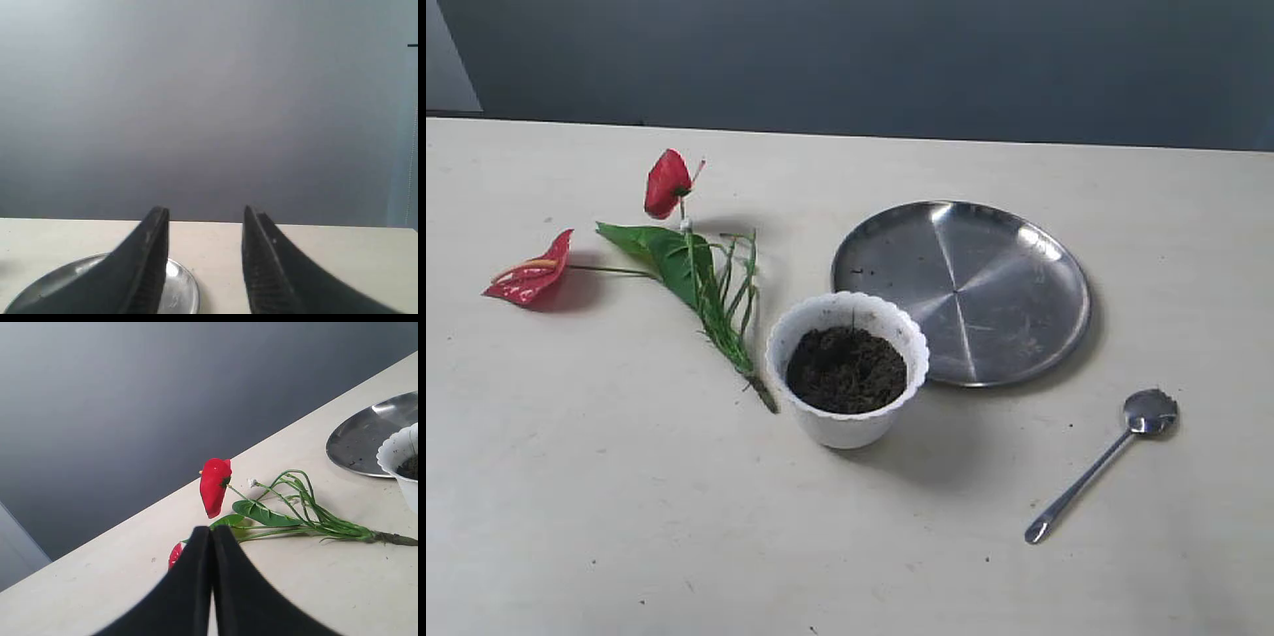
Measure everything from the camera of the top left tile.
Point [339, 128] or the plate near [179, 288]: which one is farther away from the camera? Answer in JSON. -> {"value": "point [339, 128]"}
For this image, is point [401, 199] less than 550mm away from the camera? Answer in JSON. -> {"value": false}
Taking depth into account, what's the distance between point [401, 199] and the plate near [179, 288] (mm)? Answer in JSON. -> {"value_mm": 674}
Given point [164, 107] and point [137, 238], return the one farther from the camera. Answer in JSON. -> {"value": "point [164, 107]"}
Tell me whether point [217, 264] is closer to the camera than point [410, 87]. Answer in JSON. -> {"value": true}
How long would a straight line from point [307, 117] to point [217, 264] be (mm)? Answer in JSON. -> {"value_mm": 464}
